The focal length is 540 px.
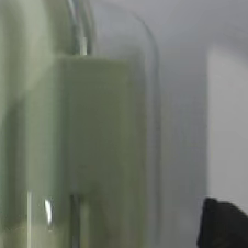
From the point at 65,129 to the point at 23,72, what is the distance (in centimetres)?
1.8

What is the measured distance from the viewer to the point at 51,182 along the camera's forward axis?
128mm

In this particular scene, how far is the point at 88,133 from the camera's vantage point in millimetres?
132

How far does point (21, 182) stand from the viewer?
0.13 m

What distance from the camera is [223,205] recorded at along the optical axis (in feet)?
0.38

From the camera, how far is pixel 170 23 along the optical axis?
17.6 cm

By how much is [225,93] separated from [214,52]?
0.01 metres

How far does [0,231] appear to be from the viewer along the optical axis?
0.14 metres

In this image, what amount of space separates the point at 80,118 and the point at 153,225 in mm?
62

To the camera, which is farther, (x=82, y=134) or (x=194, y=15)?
(x=194, y=15)

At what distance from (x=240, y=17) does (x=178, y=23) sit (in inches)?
0.90

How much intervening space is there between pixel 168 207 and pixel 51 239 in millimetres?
60

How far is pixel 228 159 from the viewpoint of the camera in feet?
0.53

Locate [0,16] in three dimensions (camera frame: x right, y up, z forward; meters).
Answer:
(-0.031, 0.027, 0.135)

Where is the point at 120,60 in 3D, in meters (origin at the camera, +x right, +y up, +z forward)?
(-0.001, 0.016, 0.140)

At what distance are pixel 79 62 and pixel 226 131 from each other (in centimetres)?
5.4

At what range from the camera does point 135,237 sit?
0.14 metres

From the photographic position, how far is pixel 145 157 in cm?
18.4

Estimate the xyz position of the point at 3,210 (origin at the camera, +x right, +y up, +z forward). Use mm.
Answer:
(-30, -22, 134)
